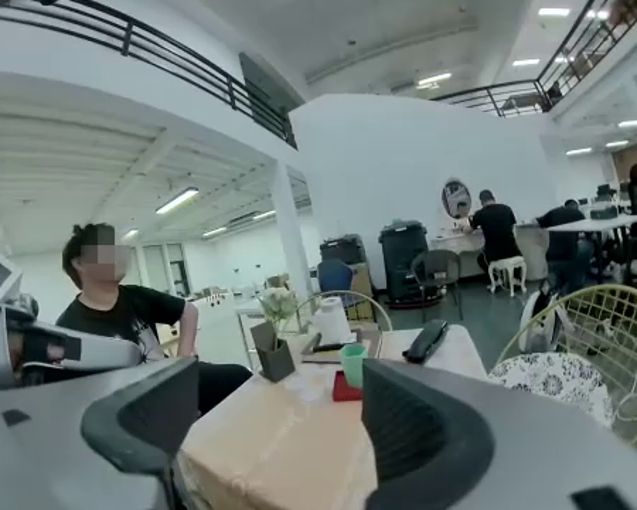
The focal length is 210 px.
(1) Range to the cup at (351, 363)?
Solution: The depth is 0.5 m.
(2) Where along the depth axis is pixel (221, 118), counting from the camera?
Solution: It's 1.9 m away.
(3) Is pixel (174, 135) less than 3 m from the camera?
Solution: Yes.
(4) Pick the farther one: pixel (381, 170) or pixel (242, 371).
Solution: The farther one is pixel (381, 170).
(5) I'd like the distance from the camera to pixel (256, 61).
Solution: Its depth is about 3.0 m.
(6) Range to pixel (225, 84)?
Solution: 2.2 m, roughly.
